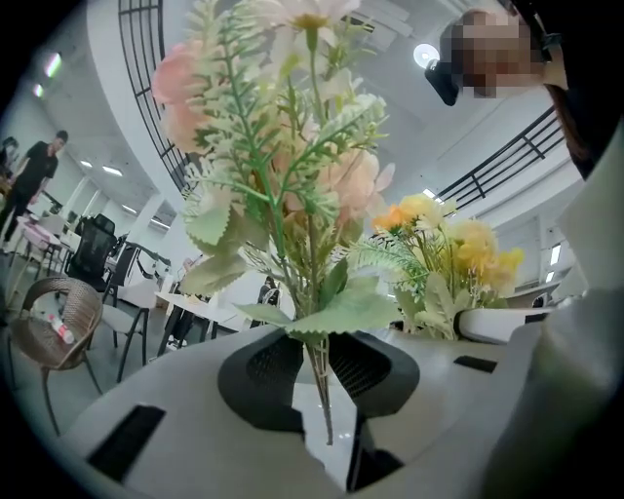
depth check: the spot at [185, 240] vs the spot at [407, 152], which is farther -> the spot at [407, 152]
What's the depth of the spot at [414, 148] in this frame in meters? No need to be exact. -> 3.0 meters
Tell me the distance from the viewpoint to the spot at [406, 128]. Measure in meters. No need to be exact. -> 2.6 meters
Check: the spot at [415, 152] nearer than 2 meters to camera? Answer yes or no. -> no
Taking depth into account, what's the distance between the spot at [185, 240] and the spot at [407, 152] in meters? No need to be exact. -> 6.0 meters
